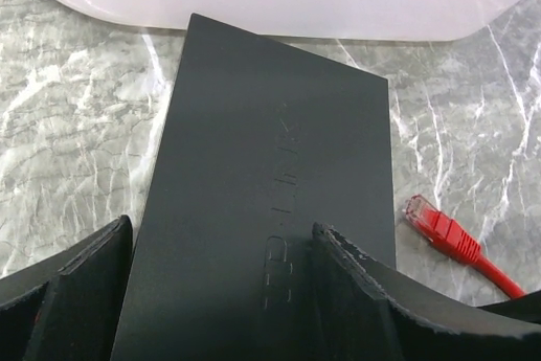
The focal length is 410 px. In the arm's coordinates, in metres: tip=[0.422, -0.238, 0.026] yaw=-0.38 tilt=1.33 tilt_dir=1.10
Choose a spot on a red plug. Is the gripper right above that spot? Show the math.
Red plug: pixel (442, 230)
Where the gripper would land: (222, 232)
Offset right in the picture ≈ 0.108 m
Offset up in the picture ≈ 0.014 m
Picture right, in the arm's axes = (cos(yaw), sin(yaw)) = (cos(-0.38), sin(-0.38)) = (0.929, -0.371)
Picture up, in the arm's axes = (-sin(yaw), cos(yaw)) = (0.371, 0.929)
Move = offset right × picture right + offset up × picture up = 0.108 × (0.929, -0.371) + 0.014 × (0.371, 0.929) = (0.106, -0.027) m
Target = tip + move = (0.422, -0.238) + (0.106, -0.027) = (0.528, -0.265) m
Distance to move = √(0.106² + (-0.027)²) = 0.109 m
Lined up (within 0.02 m)? 0.109 ≥ 0.02, so no
